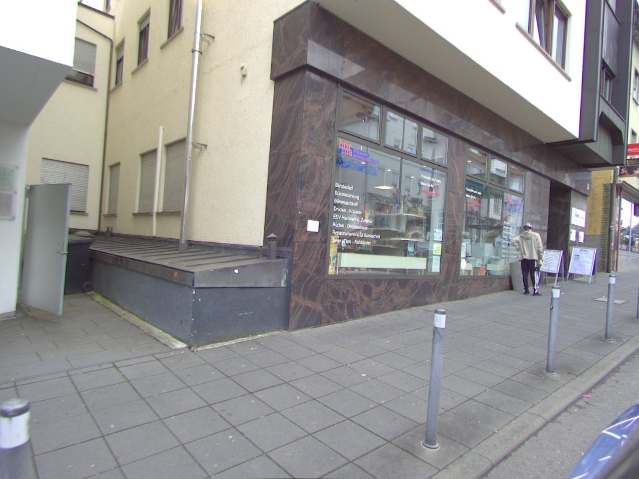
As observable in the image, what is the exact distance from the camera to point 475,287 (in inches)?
354

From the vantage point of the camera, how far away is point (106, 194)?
12.5 metres

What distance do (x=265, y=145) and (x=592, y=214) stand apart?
54.2ft

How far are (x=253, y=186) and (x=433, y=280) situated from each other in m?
3.97

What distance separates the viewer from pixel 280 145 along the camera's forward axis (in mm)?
5756

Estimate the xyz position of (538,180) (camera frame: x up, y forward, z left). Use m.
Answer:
(1.56, 11.25, -6.00)

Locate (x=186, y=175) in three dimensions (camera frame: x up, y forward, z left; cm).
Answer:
(117, 731, 252)

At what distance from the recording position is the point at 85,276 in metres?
7.65

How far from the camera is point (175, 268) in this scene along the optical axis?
5.00m

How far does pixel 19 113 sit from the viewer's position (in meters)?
5.25

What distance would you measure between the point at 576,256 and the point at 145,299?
13410 millimetres

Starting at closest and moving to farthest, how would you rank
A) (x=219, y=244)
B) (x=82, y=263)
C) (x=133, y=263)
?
(x=133, y=263)
(x=219, y=244)
(x=82, y=263)

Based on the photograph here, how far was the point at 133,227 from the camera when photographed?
1031 cm

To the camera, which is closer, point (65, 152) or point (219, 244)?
point (219, 244)

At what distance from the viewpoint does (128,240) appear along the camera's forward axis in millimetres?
10146

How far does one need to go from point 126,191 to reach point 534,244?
1079 cm

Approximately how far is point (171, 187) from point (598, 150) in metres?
12.3

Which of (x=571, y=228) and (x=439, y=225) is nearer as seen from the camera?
(x=439, y=225)

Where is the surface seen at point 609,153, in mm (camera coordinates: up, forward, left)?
(2568, 12743, -8901)

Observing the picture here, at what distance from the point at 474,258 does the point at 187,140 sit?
7.58 metres

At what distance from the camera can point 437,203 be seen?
27.4ft

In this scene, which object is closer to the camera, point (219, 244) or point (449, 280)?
point (219, 244)

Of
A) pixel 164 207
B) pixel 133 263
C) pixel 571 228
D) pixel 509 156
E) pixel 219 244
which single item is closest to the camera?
pixel 133 263
